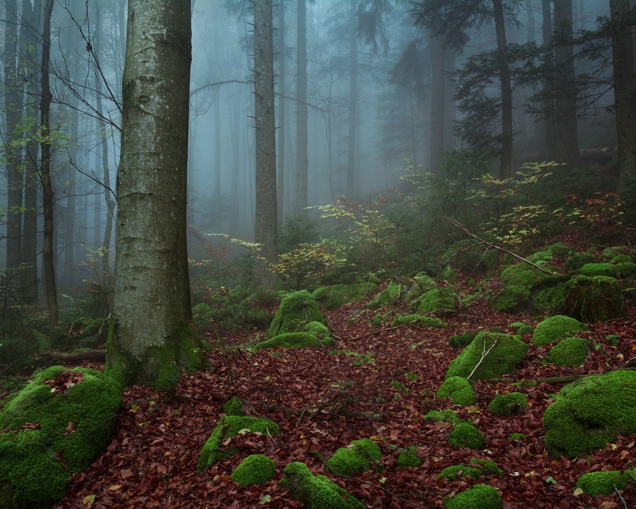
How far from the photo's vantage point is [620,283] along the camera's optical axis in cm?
579

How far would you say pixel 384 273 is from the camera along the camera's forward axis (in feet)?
37.5

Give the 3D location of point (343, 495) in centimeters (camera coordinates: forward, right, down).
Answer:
(268, 18, 171)

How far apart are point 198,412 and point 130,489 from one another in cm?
97

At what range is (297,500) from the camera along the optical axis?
271 cm

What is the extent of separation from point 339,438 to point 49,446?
2537 mm

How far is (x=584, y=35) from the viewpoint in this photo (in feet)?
35.9

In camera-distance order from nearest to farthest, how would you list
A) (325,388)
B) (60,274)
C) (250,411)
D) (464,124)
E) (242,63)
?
(250,411) < (325,388) < (464,124) < (60,274) < (242,63)

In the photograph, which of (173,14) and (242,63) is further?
(242,63)

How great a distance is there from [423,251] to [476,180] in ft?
10.5

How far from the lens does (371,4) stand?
91.3ft

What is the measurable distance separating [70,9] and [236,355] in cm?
3278

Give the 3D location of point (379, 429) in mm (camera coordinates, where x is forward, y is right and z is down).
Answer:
(3855, 625, 1779)

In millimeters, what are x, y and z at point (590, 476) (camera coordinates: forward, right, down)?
(2785, 2002, 1636)

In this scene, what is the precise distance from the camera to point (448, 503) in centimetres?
271

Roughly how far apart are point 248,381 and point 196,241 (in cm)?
2916

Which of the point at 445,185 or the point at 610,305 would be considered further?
the point at 445,185

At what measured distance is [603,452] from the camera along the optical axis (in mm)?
3082

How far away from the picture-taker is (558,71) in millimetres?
13477

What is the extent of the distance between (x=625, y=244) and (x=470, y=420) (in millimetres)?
7038

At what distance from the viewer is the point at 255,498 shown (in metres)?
2.78

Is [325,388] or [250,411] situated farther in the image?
[325,388]

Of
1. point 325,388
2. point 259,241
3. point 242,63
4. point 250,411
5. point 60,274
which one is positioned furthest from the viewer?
point 242,63
